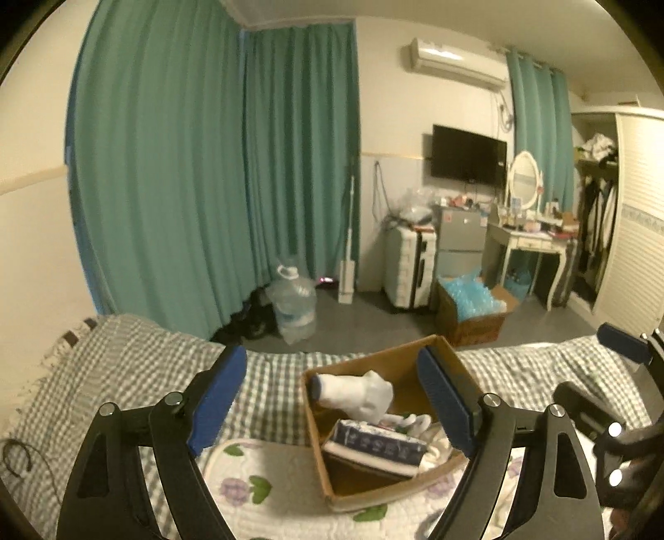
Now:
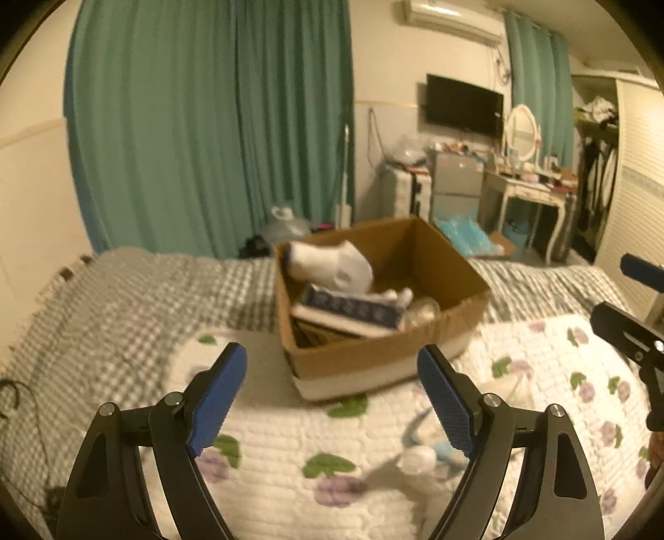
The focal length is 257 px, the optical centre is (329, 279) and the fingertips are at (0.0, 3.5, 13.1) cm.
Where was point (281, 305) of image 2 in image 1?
[313, 438]
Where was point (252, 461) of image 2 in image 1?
out of view
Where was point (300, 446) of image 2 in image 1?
out of view
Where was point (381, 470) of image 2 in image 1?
out of view
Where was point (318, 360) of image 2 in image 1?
[353, 500]
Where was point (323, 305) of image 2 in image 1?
[354, 444]
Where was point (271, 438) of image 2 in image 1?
[305, 539]
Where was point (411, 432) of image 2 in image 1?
[423, 530]
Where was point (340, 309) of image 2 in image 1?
[368, 448]
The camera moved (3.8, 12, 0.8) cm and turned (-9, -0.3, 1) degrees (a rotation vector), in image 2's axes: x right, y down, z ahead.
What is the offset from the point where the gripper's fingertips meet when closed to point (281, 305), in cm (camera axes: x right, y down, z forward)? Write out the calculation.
Same point in image 1: (313, 438)
Lens distortion: too large to triangulate
Estimated depth ~ 25.4 cm
Right of the camera = (x - centre x) * depth / focal length = (281 - 329) * 25.4 / 257 = -4.7 cm
Down from the camera = (y - centre y) * depth / focal length = (305 - 279) * 25.4 / 257 = 2.6 cm
From the fingertips = (right, down, depth) - fingertips = (-4.7, 2.6, 25.4) - (0.0, 3.5, 13.1) = (-4.7, -0.9, 12.3) cm
Between the fingers? no
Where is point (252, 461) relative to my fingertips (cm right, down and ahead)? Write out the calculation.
Same point in image 1: out of view, so can't triangulate
Estimated depth ~ 20.7 cm
Right of the camera ~ -7.9 cm
Down from the camera ~ 18.7 cm
From the fingertips = (right, down, depth) - fingertips = (-7.9, 18.7, 20.7) - (0.0, 3.5, 13.1) = (-7.9, 15.2, 7.6) cm
Between the fingers? no
